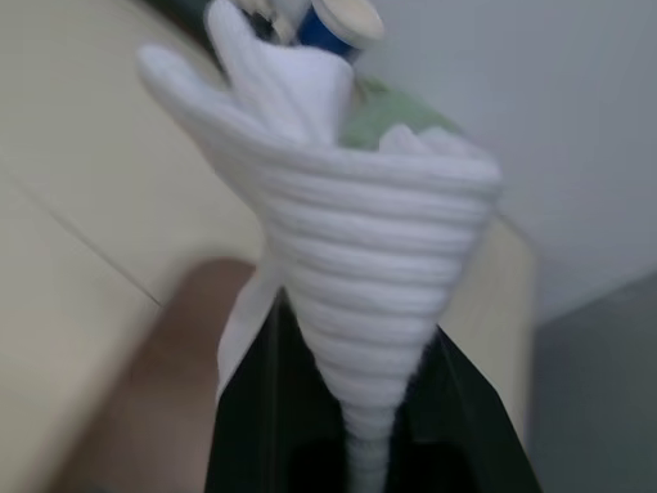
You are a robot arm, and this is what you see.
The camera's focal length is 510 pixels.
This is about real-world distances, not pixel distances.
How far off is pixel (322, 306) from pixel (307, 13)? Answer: 0.480 m
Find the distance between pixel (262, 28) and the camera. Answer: 0.489 m
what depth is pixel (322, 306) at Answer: 0.062 m
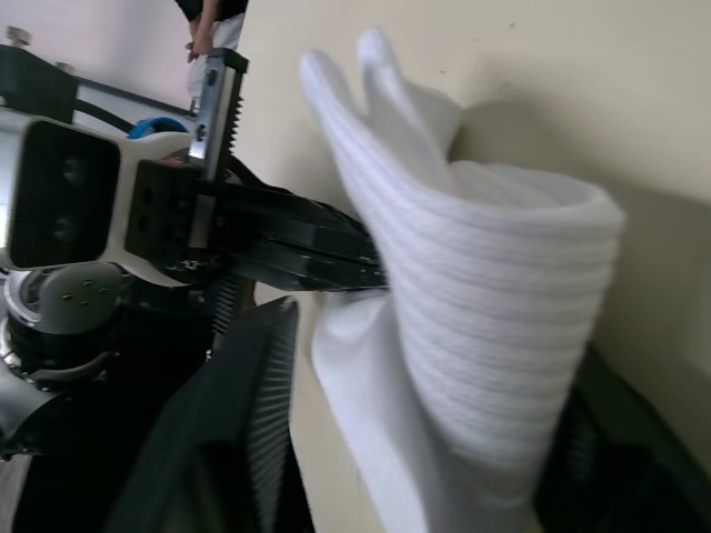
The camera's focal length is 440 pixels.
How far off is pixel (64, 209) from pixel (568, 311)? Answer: 0.134 m
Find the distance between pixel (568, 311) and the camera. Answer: 0.065 m
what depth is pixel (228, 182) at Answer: 0.159 m
